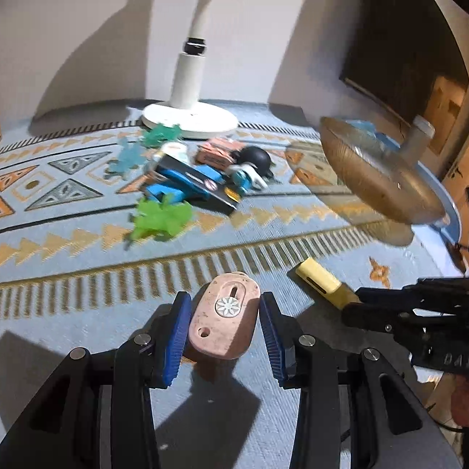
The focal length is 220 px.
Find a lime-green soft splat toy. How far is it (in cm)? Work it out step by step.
Location: (161, 220)
Edge pixels: (134, 219), (192, 213)
Size in the image = √((192 − 134)² + (219 − 213)²) = 58 px
Real size ≈ 4.4 cm
Distance = focal length × real size / size in the image = 220 × 4.4 / 58 = 16.7 cm
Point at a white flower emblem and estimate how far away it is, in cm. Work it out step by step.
Location: (228, 306)
Edge pixels: (215, 307), (240, 307)
Size in the image = 240 − 215 = 25 px
Real size ≈ 1.4 cm
Distance = focal length × real size / size in the image = 220 × 1.4 / 25 = 12.3 cm
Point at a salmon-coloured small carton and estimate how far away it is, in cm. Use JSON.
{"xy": [219, 153], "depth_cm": 22.8}
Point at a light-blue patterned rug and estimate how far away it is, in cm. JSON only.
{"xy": [45, 325], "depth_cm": 9.7}
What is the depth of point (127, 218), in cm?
16.7
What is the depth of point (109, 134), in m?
0.254
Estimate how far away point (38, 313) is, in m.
0.100
